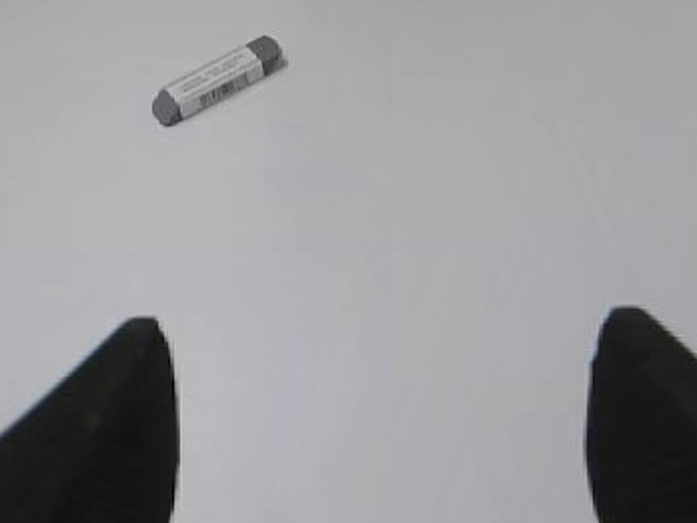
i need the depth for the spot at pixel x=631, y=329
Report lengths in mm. 111 mm.
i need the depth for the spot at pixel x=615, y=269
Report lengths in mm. 384 mm.
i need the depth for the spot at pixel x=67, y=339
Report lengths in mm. 383 mm.
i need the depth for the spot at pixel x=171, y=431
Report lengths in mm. 120 mm.
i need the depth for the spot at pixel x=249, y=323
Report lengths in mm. 381 mm.
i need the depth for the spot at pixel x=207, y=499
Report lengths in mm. 345 mm.
